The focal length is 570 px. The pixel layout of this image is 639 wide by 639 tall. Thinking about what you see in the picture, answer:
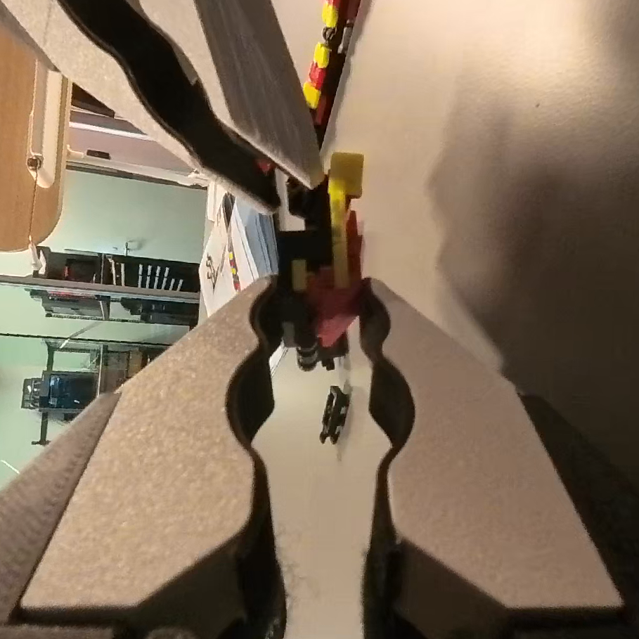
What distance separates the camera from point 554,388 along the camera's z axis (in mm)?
106

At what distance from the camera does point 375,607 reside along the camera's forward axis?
0.531ft

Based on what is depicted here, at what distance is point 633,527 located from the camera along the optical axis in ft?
0.235

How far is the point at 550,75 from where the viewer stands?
0.117 meters

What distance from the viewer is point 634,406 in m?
0.089

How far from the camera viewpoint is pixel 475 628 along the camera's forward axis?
6.4cm

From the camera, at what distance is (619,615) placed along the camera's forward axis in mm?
62

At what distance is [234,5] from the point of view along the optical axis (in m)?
0.116

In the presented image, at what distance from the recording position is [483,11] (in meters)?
0.144

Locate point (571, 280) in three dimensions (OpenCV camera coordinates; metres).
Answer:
(0.047, -0.007, 0.105)
